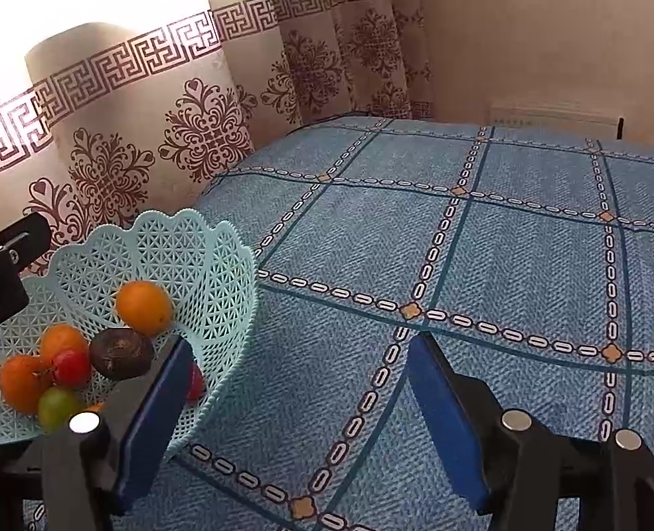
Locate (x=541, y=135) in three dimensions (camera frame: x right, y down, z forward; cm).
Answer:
(24.1, -13.9, 39.4)

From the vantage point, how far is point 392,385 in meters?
0.210

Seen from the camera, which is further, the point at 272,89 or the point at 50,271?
the point at 272,89

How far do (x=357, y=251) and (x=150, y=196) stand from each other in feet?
1.030

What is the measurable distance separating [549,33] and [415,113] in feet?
1.547

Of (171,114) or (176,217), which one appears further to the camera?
(171,114)

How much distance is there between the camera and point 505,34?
918 mm

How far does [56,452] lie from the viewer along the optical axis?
0.199 ft

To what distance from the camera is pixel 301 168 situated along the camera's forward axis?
1.327 ft

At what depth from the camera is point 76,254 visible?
0.279 meters

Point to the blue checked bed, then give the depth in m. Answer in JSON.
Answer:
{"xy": [536, 275], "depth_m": 0.244}

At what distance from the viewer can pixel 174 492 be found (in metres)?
0.177

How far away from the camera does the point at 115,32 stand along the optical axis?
353mm

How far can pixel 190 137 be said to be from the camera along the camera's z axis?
1.445 feet

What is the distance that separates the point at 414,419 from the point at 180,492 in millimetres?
124

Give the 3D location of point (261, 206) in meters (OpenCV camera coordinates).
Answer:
(-0.059, -0.053, 0.362)

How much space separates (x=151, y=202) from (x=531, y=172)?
0.434m

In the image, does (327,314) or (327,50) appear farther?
(327,50)
